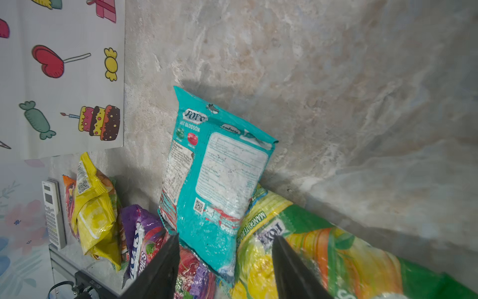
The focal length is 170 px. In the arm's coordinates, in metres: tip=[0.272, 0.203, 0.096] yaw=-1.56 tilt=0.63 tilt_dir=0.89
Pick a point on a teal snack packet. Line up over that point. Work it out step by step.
Teal snack packet: at (217, 168)
Going straight down, the gripper lands at: (260, 209)
Gap right in the image ≈ -0.040 m
Gap up in the image ≈ 0.030 m
Image right, in the arm's axes = (cos(yaw), sin(yaw)) = (cos(-1.56), sin(-1.56)) = (0.011, -1.000)
Image up, in the arm's axes = (-sin(yaw), cos(yaw)) = (1.000, 0.011)
Move = gap right * image right + gap up * image up = -0.040 * (0.011, -1.000) + 0.030 * (1.000, 0.011) = (0.030, 0.040) m
Goal = tip + move = (0.272, 0.203) + (0.030, 0.040) = (0.302, 0.243) m
Length of the move = sqrt(0.030^2 + 0.040^2) = 0.050 m
Lined up to begin with (within 0.02 m)? 0.050 >= 0.02, so no
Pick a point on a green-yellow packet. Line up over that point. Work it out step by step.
Green-yellow packet: at (310, 246)
Going straight down, the gripper lands at: (260, 209)
Gap right in the image ≈ 0.040 m
Gap up in the image ≈ -0.014 m
Image right, in the arm's axes = (cos(yaw), sin(yaw)) = (cos(-1.56), sin(-1.56)) = (0.011, -1.000)
Image up, in the arm's axes = (-sin(yaw), cos(yaw)) = (1.000, 0.011)
Move = gap right * image right + gap up * image up = 0.040 * (0.011, -1.000) + (-0.014) * (1.000, 0.011) = (-0.014, -0.040) m
Goal = tip + move = (0.272, 0.203) + (-0.014, -0.040) = (0.258, 0.163) m
Length of the move = sqrt((-0.014)^2 + (-0.040)^2) = 0.042 m
Lined up to begin with (within 0.02 m)? 0.042 >= 0.02, so no
